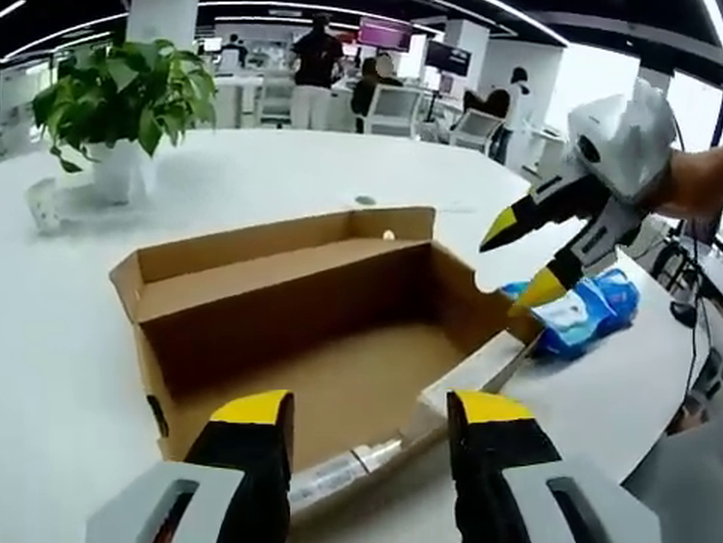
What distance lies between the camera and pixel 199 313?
20.7 centimetres

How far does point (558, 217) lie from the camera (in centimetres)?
24.3

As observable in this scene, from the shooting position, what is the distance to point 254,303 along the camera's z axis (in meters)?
0.235

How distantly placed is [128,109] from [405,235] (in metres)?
0.461

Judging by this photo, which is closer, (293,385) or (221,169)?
(293,385)

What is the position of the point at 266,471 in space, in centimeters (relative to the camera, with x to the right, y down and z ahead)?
(-2.5, 5.1, 6.7)

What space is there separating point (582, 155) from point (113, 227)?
2.002 feet

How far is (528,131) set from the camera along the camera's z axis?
135.79 inches

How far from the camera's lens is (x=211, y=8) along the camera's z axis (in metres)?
4.092

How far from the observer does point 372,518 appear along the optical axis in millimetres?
179

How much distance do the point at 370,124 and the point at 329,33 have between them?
986 millimetres

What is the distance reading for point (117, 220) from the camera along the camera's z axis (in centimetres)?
41.8

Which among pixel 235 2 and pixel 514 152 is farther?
pixel 235 2

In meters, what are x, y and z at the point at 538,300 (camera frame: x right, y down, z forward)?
(0.135, 0.023, 0.216)

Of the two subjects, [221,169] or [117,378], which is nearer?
[117,378]

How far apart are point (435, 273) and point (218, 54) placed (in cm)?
606.9

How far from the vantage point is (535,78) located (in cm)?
435.6

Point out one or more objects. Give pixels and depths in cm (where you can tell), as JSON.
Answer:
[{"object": "cardboard shoe box", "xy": [316, 348], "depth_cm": 29.9}, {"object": "potted plant", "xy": [122, 100], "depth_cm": 32.4}, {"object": "small glass", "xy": [42, 205]}]
